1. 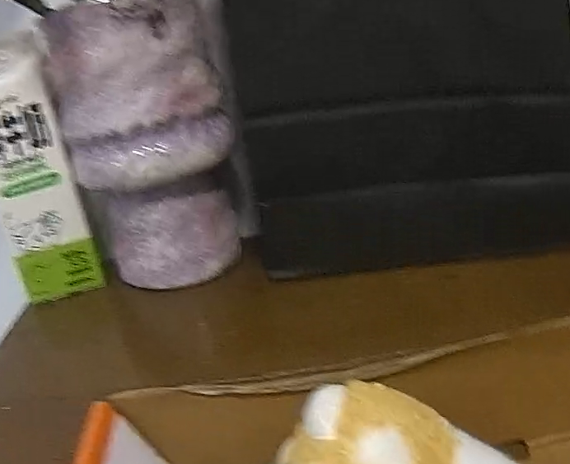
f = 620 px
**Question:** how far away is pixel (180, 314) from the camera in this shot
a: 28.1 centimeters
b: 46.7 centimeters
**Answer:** b

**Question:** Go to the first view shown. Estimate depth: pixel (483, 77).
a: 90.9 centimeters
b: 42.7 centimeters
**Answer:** b

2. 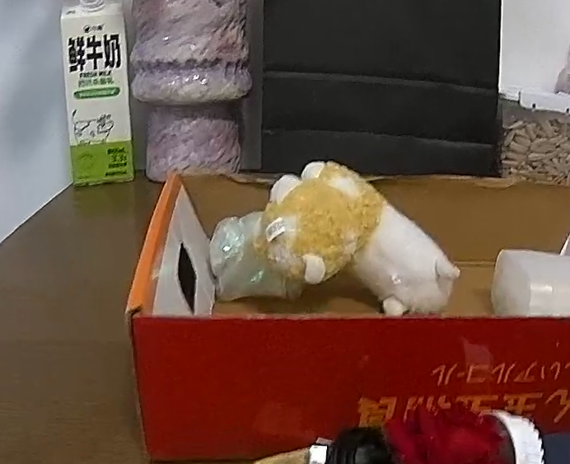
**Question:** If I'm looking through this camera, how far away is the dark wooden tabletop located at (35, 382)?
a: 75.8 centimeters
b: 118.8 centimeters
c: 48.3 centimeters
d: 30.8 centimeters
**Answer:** d

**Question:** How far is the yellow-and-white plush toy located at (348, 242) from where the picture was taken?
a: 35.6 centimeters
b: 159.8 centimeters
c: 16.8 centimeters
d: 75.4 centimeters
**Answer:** a

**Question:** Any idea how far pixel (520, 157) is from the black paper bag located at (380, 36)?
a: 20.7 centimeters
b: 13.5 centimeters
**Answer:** a

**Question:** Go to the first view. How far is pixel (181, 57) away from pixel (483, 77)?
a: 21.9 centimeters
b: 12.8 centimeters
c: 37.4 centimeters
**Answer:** a

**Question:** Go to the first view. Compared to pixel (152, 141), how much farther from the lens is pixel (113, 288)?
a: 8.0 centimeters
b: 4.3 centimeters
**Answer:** a

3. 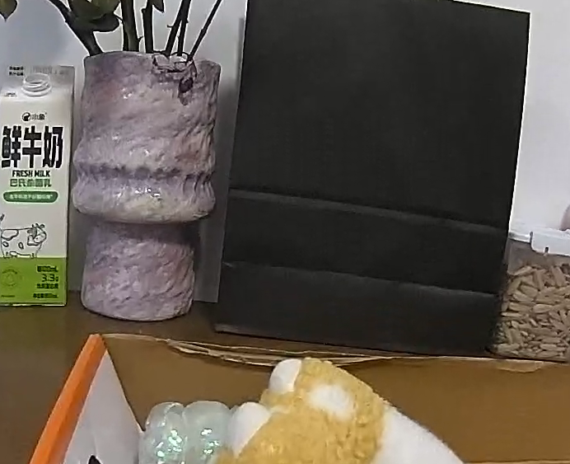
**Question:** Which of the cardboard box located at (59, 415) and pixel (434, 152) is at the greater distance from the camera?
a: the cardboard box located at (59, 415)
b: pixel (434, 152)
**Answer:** b

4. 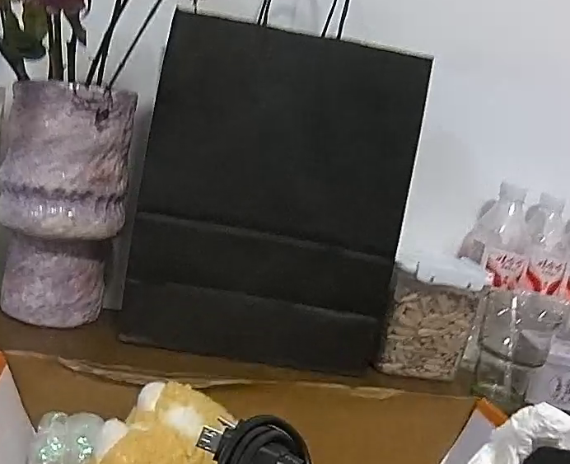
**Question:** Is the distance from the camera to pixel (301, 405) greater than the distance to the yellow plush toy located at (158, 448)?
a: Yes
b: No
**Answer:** a

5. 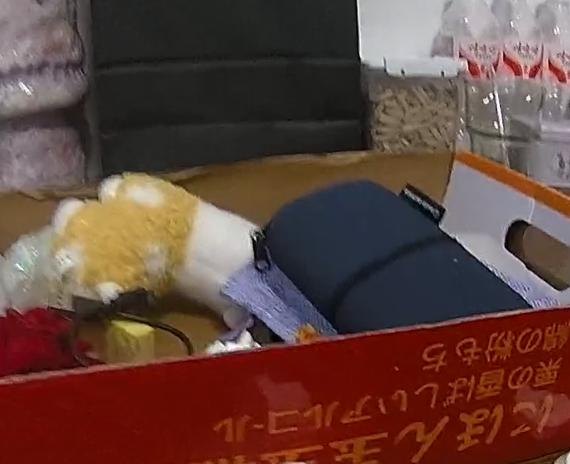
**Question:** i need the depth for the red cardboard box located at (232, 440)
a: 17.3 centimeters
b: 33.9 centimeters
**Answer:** a

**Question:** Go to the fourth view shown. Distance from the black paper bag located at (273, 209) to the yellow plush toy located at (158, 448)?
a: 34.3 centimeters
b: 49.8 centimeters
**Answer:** a

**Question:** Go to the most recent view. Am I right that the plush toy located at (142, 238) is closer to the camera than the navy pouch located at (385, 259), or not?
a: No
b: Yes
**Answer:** a

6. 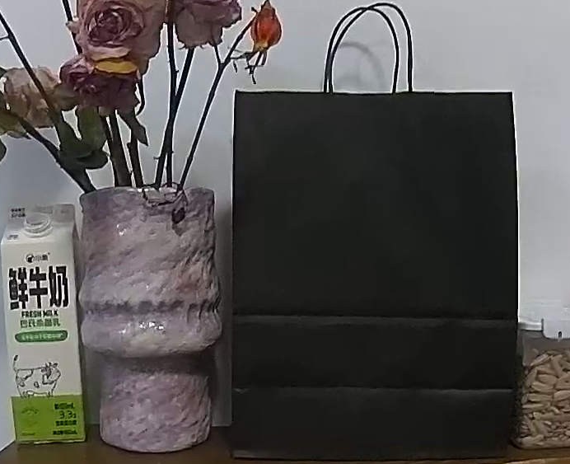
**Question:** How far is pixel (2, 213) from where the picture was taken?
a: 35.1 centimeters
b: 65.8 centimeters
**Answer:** b

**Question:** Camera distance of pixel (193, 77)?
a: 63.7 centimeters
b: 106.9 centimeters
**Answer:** a

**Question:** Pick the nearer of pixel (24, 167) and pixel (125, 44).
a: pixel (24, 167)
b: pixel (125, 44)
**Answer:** b

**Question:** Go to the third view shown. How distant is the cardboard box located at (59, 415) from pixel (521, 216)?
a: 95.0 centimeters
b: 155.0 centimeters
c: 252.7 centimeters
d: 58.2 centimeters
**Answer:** d

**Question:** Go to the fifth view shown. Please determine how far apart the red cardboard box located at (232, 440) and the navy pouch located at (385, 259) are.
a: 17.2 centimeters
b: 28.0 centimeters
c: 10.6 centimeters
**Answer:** c

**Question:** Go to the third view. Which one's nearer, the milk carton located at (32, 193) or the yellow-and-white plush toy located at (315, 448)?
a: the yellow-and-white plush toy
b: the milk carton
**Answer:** a

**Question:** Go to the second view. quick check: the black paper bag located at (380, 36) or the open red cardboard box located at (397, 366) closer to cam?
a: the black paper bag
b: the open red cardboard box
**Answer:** b

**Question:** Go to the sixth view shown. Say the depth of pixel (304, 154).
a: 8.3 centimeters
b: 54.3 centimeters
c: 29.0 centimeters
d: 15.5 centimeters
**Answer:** b

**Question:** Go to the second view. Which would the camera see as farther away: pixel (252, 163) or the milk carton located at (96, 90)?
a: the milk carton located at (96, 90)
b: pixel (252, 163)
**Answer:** b

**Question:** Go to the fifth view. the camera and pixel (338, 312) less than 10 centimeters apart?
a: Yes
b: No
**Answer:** b

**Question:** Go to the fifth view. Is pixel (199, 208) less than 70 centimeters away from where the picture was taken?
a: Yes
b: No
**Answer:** a

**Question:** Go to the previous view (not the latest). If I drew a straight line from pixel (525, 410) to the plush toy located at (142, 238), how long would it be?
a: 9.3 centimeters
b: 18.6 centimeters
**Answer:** b

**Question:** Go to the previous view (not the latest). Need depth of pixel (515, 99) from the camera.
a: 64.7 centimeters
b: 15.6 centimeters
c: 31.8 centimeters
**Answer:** a

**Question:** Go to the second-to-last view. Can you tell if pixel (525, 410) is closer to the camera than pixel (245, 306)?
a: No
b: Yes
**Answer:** b

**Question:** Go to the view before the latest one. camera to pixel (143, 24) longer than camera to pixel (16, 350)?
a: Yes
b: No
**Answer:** a

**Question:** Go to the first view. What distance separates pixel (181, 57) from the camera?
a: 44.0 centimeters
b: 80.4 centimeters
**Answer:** a

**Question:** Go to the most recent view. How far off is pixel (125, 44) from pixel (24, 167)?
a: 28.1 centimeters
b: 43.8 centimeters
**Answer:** a

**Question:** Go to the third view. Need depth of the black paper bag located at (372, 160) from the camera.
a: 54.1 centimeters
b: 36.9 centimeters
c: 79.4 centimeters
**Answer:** a

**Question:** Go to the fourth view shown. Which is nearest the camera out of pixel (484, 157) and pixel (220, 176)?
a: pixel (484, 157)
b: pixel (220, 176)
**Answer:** b

